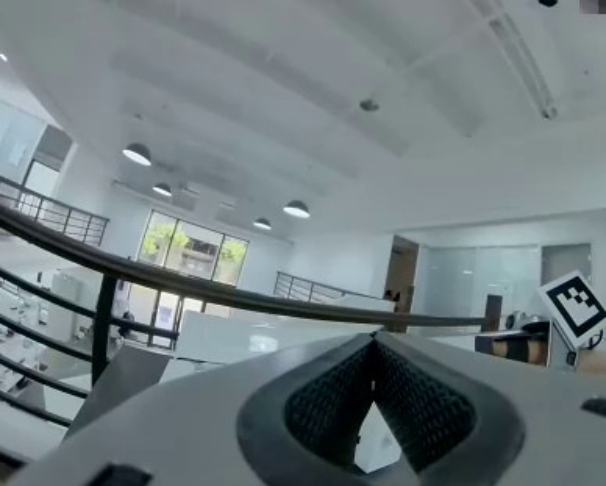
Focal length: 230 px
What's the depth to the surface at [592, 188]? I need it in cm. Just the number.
129.2
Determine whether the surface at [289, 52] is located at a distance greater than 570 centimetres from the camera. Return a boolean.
false
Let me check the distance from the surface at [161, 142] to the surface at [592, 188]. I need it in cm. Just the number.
778.1
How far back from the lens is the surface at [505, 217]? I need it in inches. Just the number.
88.8
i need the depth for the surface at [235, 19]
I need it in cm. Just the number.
229.7
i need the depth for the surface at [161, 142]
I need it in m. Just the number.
5.180
